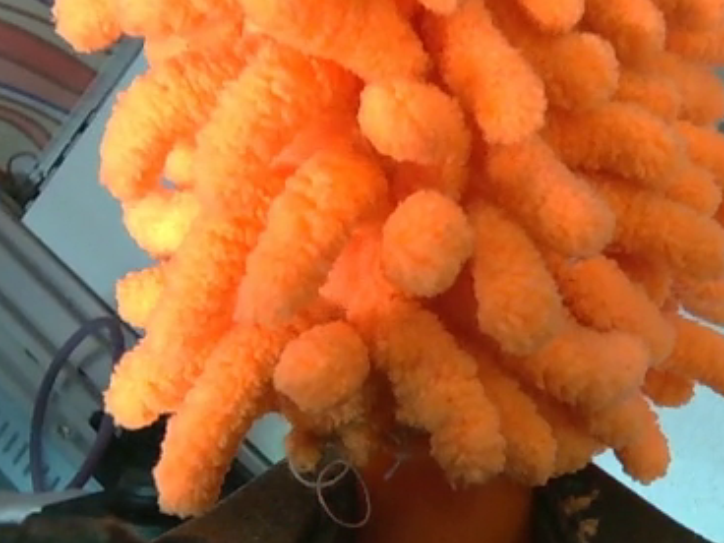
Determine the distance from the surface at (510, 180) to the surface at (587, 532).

3.9 cm

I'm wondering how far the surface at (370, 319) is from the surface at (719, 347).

5.3 cm

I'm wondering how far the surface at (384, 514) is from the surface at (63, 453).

47.4 cm

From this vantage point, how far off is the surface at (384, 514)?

10.0 cm

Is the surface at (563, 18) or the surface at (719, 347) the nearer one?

the surface at (563, 18)

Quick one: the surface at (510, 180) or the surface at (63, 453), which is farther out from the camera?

the surface at (63, 453)

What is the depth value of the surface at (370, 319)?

9.1 cm

